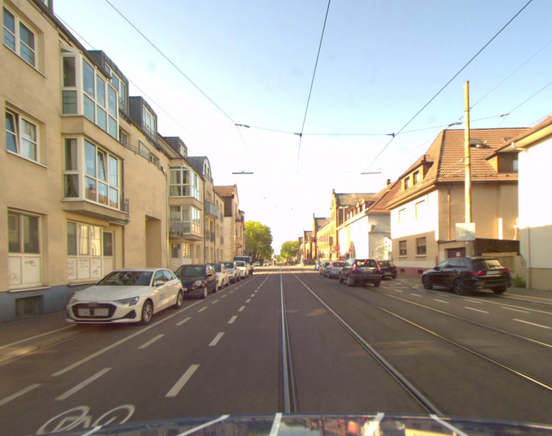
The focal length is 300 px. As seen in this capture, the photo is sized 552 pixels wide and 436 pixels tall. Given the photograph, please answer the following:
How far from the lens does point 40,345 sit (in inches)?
237

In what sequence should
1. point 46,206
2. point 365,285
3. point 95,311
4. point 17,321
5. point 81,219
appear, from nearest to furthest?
point 95,311
point 17,321
point 46,206
point 81,219
point 365,285

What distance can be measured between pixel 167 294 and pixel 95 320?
2541mm

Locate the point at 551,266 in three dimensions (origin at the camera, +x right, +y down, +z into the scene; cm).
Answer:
(1154, 206, 1227)

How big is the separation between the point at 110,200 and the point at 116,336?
6666 millimetres

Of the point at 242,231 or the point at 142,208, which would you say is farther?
the point at 242,231

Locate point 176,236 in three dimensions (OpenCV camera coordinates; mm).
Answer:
(-6678, 1337, 20401)

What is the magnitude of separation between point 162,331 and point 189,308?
12.2 ft

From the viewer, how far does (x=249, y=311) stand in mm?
9676

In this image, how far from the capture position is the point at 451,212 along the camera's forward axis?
2159 cm

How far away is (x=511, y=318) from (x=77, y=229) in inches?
554

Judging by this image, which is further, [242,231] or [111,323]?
[242,231]

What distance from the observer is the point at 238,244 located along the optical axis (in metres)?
45.7

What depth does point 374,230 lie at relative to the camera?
1539 inches

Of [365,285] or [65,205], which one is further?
[365,285]

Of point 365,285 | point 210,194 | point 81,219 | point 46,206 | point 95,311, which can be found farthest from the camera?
point 210,194

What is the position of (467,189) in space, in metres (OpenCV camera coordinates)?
(11.14, -1.53, 17.78)

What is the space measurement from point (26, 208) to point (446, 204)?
916 inches

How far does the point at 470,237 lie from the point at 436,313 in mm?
10659

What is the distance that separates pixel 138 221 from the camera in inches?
614

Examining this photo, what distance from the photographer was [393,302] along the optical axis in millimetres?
10866

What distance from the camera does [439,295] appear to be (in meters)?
13.4

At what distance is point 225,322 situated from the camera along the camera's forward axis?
8.01 meters
